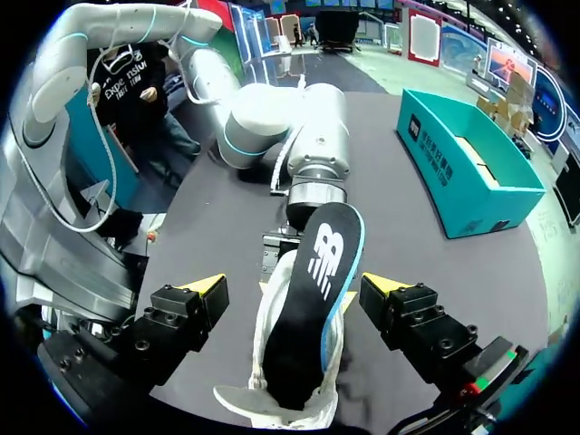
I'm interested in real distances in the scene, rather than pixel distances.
The distance from pixel [373, 299] to pixel [405, 202] is 30.0 cm.
The distance between the lens and pixel [314, 79] is 336.0 cm.
The camera depth at pixel [405, 202] is 33.1 cm.
Pixel [179, 135] appears at a camera distance of 114.4 cm.
Measured from the camera, pixel [373, 299] is 9.4 cm away.
Of pixel [389, 213] and pixel [379, 64], the shallower in depth is pixel [389, 213].
